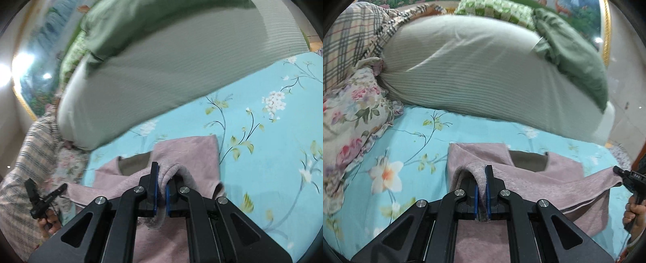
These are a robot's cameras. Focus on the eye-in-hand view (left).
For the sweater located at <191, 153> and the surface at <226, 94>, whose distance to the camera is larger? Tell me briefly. The surface at <226, 94> is farther.
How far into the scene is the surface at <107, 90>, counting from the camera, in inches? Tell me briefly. It's about 16.4 inches away.
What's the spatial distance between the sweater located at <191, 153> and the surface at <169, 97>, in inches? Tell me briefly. ~9.3 inches
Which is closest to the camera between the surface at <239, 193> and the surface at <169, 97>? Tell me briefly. The surface at <239, 193>, it seems.
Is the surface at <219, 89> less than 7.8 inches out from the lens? Nope
